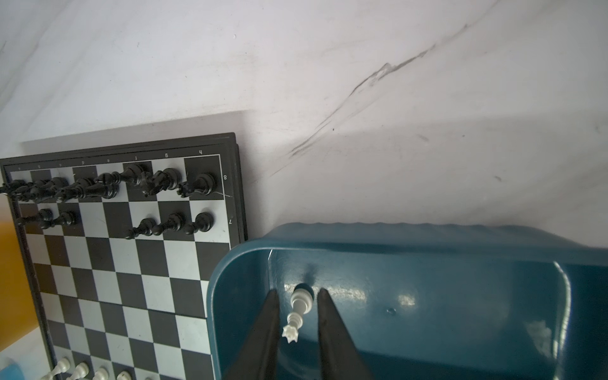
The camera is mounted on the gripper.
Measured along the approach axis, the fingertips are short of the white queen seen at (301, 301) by 6 cm.
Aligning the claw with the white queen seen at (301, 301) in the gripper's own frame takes 1 cm right and 8 cm down.
